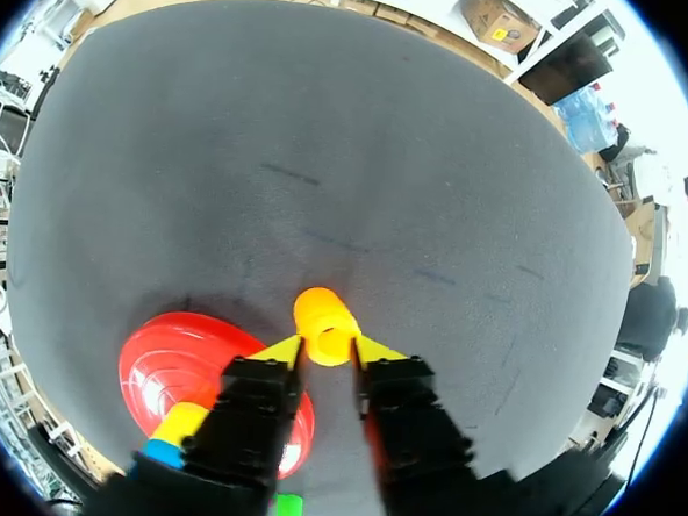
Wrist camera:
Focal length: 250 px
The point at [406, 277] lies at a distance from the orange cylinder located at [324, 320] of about 7.3 centimetres.
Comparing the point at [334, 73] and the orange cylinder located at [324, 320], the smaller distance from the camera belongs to the orange cylinder located at [324, 320].
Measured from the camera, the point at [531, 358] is 18.1 centimetres away.
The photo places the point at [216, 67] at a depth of 13.6 centimetres.
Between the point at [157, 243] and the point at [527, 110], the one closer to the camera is the point at [157, 243].
